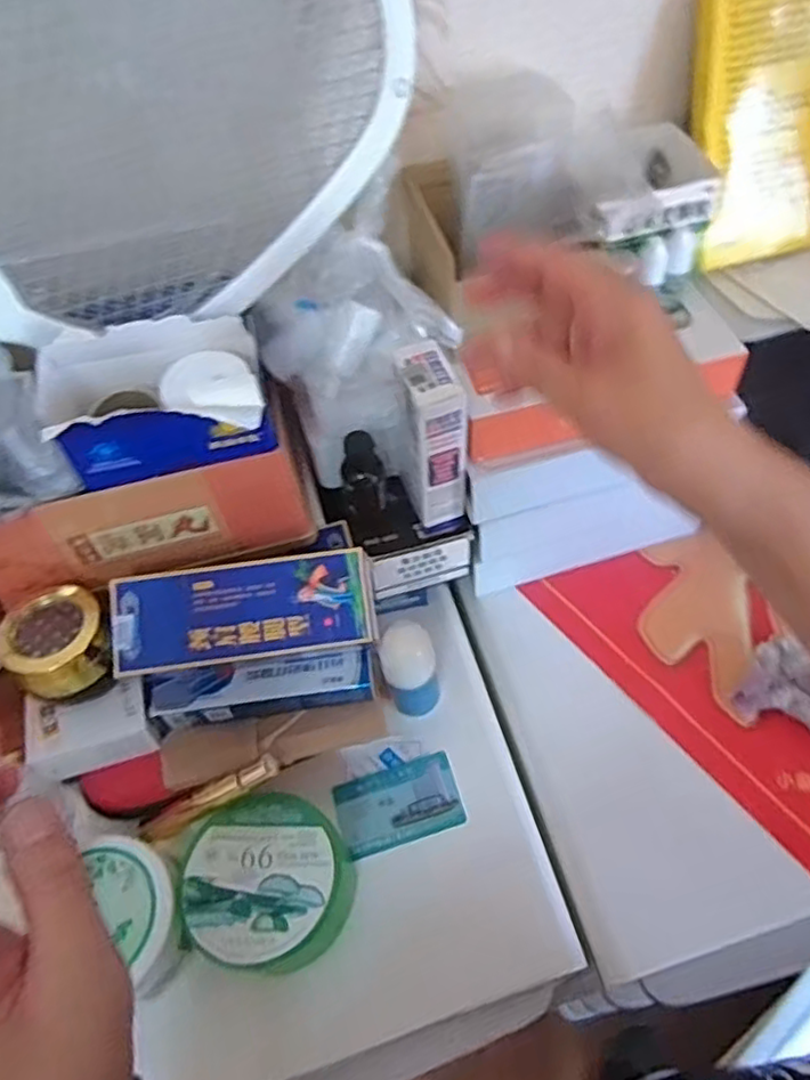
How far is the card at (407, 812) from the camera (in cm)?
50.4
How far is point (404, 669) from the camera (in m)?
0.493
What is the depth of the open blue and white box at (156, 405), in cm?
40.9
